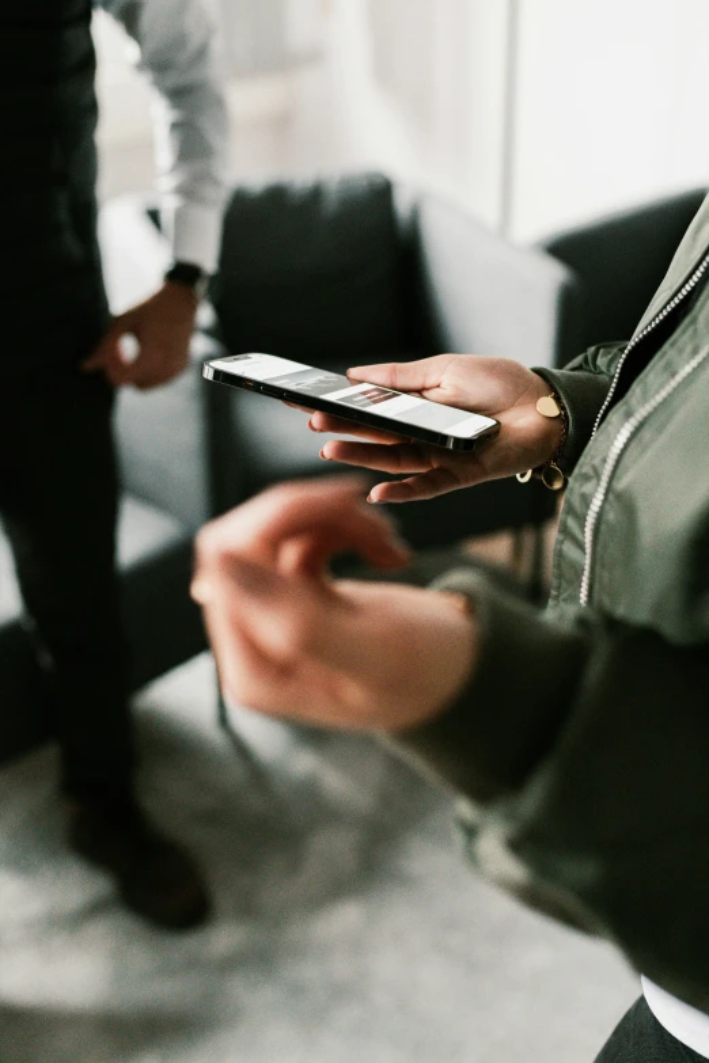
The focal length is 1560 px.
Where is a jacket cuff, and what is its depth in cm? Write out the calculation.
Position in the image: (500, 697)
Edge pixels: (470, 797), (527, 604)
Size in pixels = √((527 - 470)² + (797 - 604)²) = 201 px
Real size ≈ 7.2 cm
Distance = focal length · real size / size in pixels = 1560 · 7.2 / 201 = 55.9 cm
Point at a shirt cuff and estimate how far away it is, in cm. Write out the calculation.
Position in the image: (193, 234)
Edge pixels: (177, 204), (213, 272)
Size in pixels = √((213 - 177)² + (272 - 204)²) = 77 px
Real size ≈ 6.4 cm
Distance = focal length · real size / size in pixels = 1560 · 6.4 / 77 = 129.7 cm
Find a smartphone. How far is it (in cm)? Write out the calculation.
Position in the image: (352, 399)
Edge pixels: (208, 361), (493, 435)
Size in pixels = √((493 - 208)² + (435 - 361)²) = 294 px
Real size ≈ 15.7 cm
Distance = focal length · real size / size in pixels = 1560 · 15.7 / 294 = 83.3 cm
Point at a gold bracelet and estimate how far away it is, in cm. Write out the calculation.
Position in the image: (550, 466)
Edge pixels: (546, 486), (554, 391)
Size in pixels = √((554 - 546)² + (486 - 391)²) = 95 px
Real size ≈ 5.1 cm
Distance = focal length · real size / size in pixels = 1560 · 5.1 / 95 = 83.7 cm
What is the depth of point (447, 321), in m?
1.759
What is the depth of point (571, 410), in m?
0.821
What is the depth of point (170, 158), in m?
1.306
